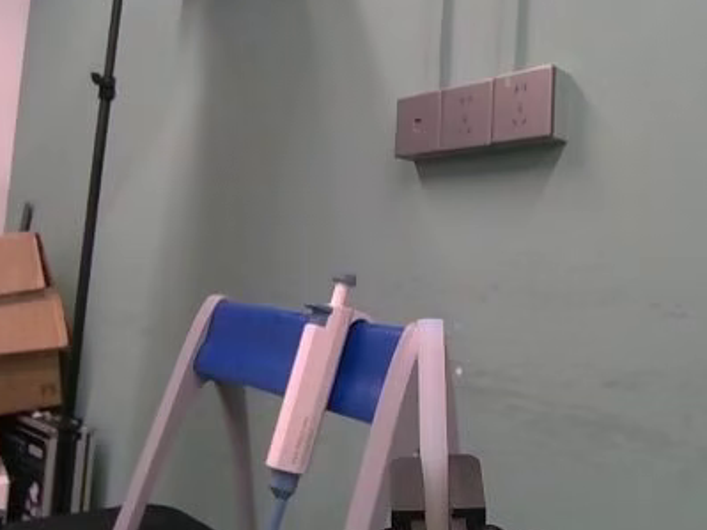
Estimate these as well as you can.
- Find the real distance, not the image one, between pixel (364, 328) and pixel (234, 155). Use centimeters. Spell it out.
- ninety-five centimetres
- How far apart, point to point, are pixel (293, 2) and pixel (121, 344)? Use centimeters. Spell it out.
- ninety-three centimetres
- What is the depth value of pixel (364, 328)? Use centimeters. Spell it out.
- fifty-two centimetres
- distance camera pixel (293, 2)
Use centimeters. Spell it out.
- one hundred twenty-eight centimetres
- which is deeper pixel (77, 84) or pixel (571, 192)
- pixel (77, 84)
